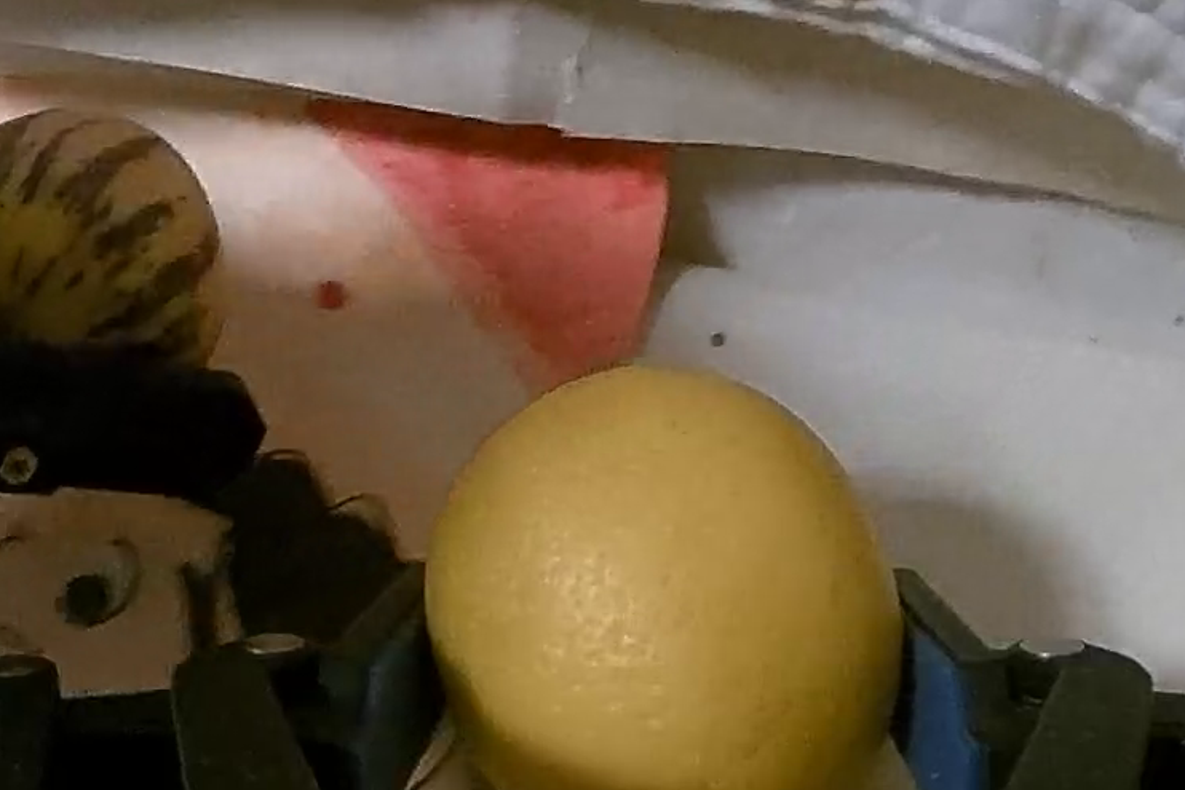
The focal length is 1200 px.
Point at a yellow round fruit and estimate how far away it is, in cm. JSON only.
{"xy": [663, 602], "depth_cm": 10.8}
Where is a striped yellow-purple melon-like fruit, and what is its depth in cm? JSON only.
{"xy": [59, 227], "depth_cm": 13.7}
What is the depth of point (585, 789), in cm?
10.7
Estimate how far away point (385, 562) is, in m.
0.184
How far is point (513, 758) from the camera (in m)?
0.110
